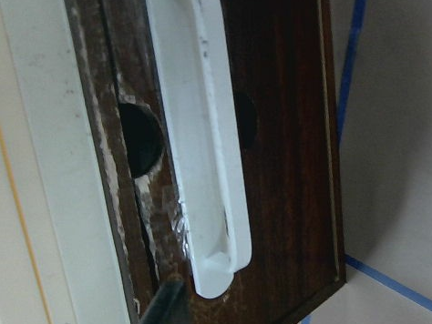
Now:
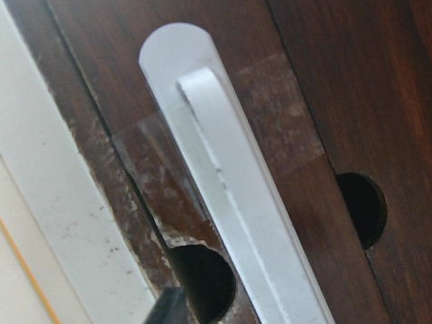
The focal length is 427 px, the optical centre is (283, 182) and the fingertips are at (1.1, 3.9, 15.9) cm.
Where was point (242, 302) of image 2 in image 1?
[165, 162]
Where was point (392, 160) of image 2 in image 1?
[265, 94]
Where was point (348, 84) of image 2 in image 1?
[251, 33]
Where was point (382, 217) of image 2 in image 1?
[255, 131]
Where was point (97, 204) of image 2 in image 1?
[66, 47]
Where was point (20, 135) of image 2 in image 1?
out of view
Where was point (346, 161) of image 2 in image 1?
[242, 85]
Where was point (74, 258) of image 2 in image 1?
[36, 86]
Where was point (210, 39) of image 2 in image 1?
out of view
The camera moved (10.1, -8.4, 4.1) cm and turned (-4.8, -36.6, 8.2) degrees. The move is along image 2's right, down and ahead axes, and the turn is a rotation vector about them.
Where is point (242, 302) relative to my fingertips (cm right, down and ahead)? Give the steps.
In image 1: (165, 162)
Lens distortion: small
Without the rotation = (165, 162) rotated by (4.8, 36.6, -8.2) degrees = (443, 121)
Parallax in x = 443 - 242 = 201 px
Pixels from centre = 443 - 283 = 160 px
Depth = (focal length × move right - pixels from centre × move ahead) / parallax = (427 × 10.1 - 160 × 4.1) / 201 = (4312.7 - 656) / 201 = 3656.7 / 201 = 18.2 cm
Right of the camera = (x - centre x) × depth / focal length = (242 - 283) × 18.2 / 427 = -1.7 cm
Down from the camera = (y - centre y) × depth / focal length = (302 - 182) × 18.2 / 427 = 5.1 cm
From the fingertips = (right, down, depth) - fingertips = (-1.7, 5.1, 18.2) - (1.1, 3.9, 15.9) = (-2.8, 1.2, 2.3) cm
Between the fingers? no
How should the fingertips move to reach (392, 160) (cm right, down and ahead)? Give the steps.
In image 1: (265, 94)
Lens distortion: small
Without the rotation = (265, 94) rotated by (4.8, 36.6, -8.2) degrees = (555, 15)
Parallax in x = 555 - 392 = 163 px
Pixels from centre = 555 - 283 = 272 px
Depth = (focal length × move right - pixels from centre × move ahead) / parallax = (427 × 10.1 - 272 × 4.1) / 163 = (4312.7 - 1115.2) / 163 = 3197.5 / 163 = 19.6 cm
Right of the camera = (x - centre x) × depth / focal length = (392 - 283) × 19.6 / 427 = 5.0 cm
Down from the camera = (y - centre y) × depth / focal length = (160 - 182) × 19.6 / 427 = -1.0 cm
From the fingertips = (right, down, depth) - fingertips = (5.0, -1.0, 19.6) - (1.1, 3.9, 15.9) = (3.9, -4.9, 3.7) cm
Between the fingers? no
